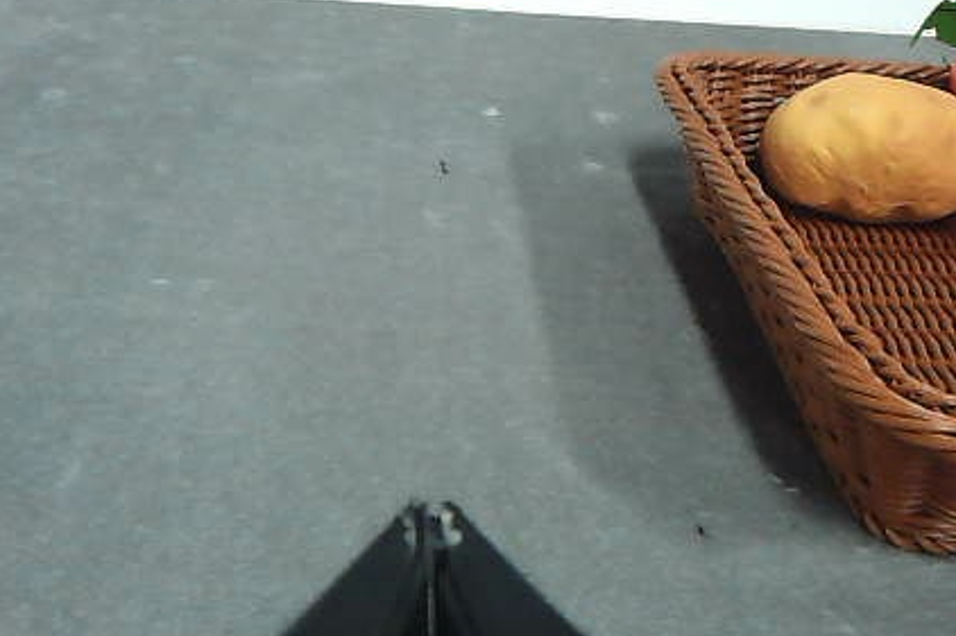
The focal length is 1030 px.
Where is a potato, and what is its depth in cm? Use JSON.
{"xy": [864, 148], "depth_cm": 43.1}
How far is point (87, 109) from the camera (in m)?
0.54
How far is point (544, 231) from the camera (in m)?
0.46
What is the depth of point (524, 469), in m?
0.32
